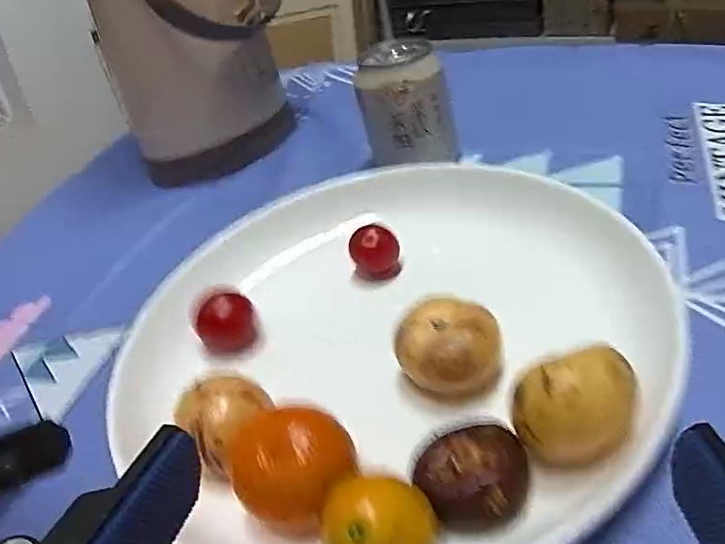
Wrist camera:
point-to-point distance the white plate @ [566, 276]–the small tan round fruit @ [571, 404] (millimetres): 114
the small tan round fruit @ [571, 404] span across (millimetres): 43
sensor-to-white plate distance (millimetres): 282
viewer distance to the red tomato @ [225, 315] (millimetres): 273
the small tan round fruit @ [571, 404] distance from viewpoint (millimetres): 177
